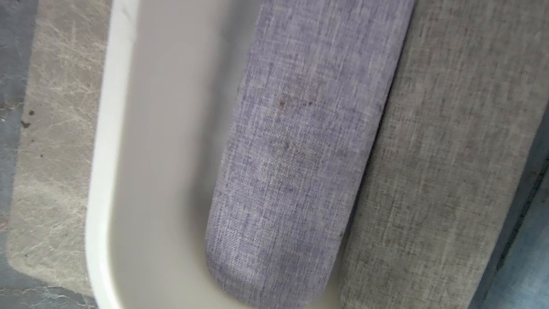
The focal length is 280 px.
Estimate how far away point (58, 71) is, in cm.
11.9
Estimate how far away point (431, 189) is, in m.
0.11
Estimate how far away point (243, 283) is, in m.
0.12
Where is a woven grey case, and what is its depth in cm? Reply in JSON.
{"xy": [473, 79], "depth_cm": 10.6}
